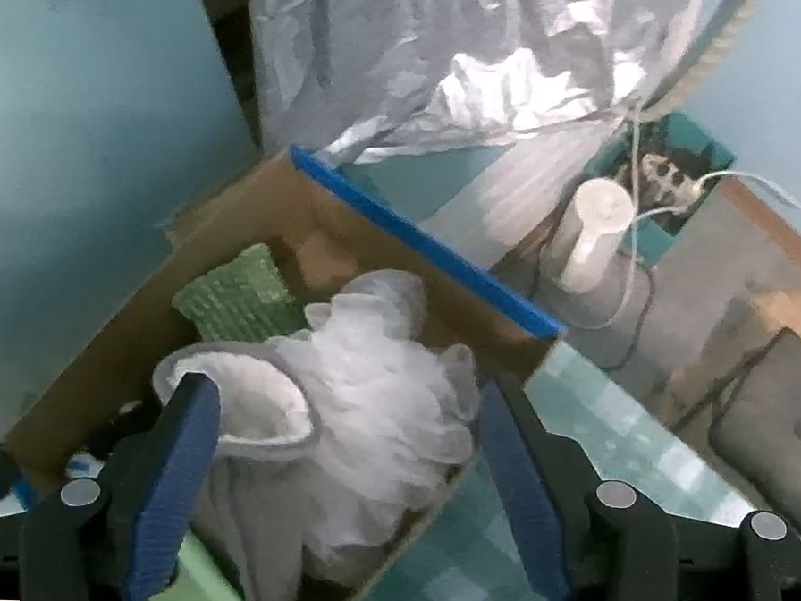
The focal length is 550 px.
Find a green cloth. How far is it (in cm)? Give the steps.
Position in the image: (241, 300)
Opposite edges: (198, 330), (285, 283)
Size in pixels = √((285 - 198)² + (330 - 283)²) = 99 px
Real size ≈ 7.1 cm
Depth = focal length · real size / size in pixels = 550 · 7.1 / 99 = 39.4 cm
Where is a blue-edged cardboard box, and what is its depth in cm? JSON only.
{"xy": [361, 228], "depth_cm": 38.5}
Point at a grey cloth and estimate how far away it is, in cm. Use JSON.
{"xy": [788, 421], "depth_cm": 69.4}
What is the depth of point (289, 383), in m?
0.269
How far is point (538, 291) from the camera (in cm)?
114.6
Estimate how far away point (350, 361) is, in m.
0.289
